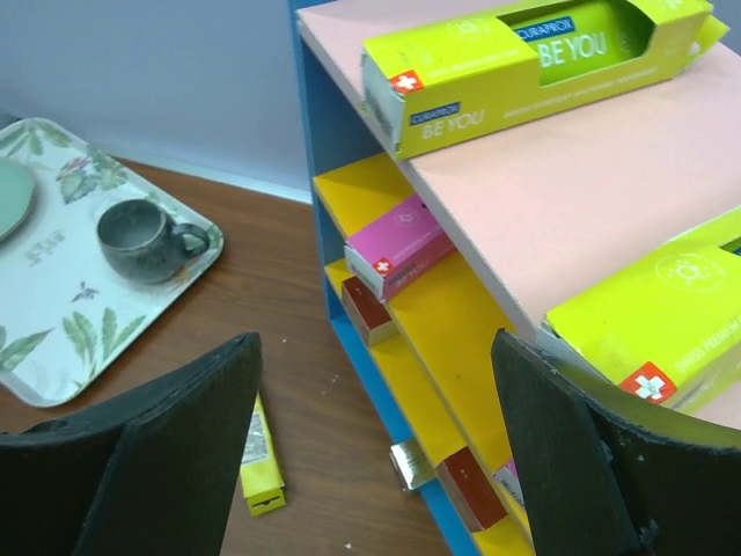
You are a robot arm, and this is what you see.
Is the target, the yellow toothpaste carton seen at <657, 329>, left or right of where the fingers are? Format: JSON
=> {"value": "right"}
